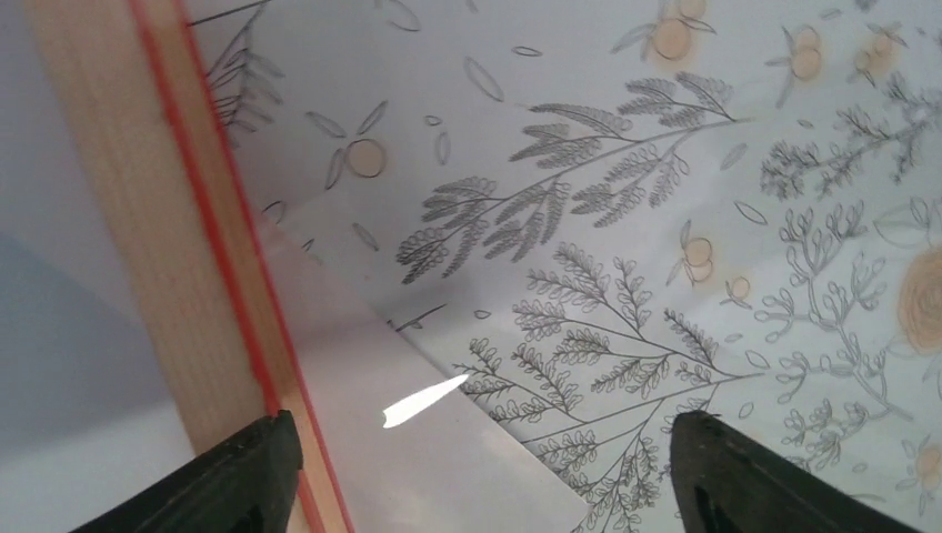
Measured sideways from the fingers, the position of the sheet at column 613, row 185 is 0.04 meters right.
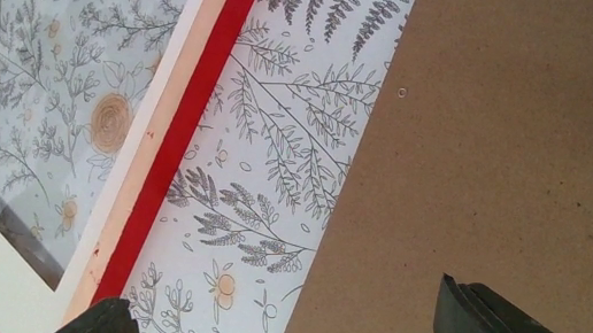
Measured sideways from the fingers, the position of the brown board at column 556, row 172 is 0.10 meters right.
